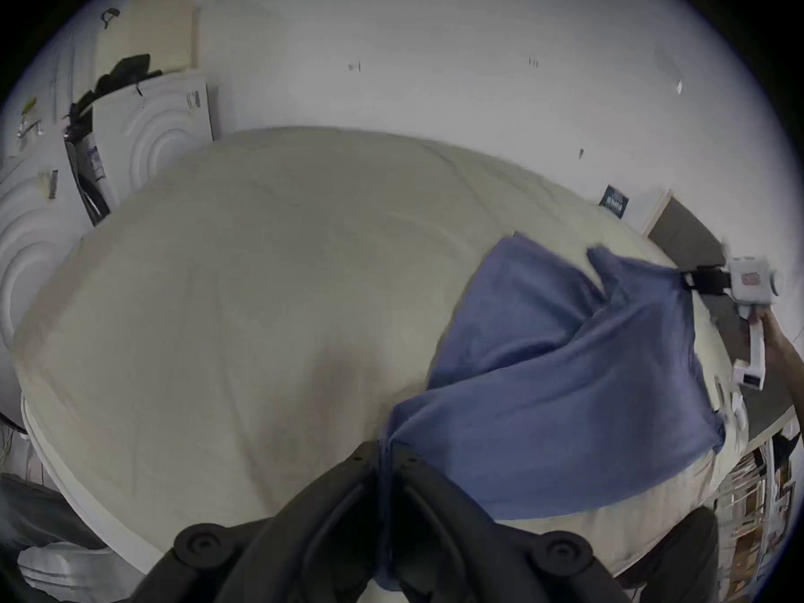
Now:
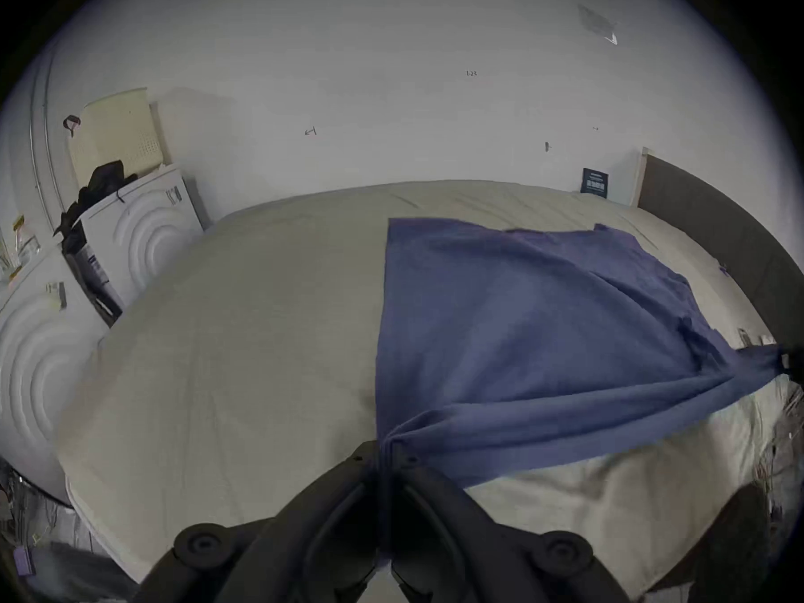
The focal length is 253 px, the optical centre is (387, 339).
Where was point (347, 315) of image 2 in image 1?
[385, 239]
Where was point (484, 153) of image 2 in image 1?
[521, 139]
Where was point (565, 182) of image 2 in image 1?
[587, 190]
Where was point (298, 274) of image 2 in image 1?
[329, 191]
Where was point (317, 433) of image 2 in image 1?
[350, 350]
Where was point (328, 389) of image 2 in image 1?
[364, 306]
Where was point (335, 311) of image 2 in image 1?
[371, 233]
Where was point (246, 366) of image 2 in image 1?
[264, 268]
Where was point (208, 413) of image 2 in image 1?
[209, 313]
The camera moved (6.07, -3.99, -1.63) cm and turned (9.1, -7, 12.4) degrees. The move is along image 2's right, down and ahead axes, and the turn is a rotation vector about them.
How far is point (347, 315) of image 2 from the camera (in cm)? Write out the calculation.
Same point in image 1: (385, 239)
Lens distortion: small
Corrected for the turn = (385, 239) rotated by (-9.1, 7, -12.4) degrees = (399, 282)
Disparity in x = 399 - 347 = 52 px
Pixels from centre = 399 - 387 = 12 px
Depth = (focal length * move right - pixels from centre * move ahead) / disparity = (253 * 6.07 - 12 * (-1.63)) / 52 = (1535.71 - (-19.56)) / 52 = 1555.27 / 52 = 29.9 cm
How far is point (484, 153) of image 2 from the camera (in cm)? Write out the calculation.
Same point in image 1: (521, 139)
Lens distortion: too large to triangulate
Depth by eye ≈ 79.3 cm
